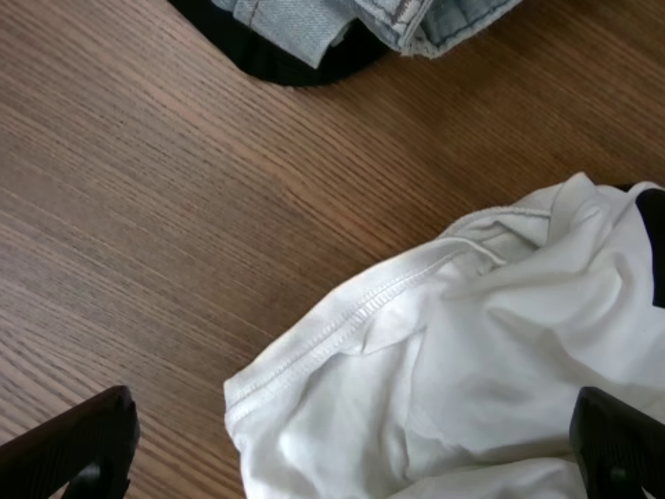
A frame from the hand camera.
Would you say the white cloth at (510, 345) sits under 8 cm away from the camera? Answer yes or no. No
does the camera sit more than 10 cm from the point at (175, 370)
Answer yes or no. Yes
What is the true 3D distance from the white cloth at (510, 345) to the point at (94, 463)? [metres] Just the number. 0.155
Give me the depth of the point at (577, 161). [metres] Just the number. 0.195
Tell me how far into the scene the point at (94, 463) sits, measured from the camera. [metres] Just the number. 0.083
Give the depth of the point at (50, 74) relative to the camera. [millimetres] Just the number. 194
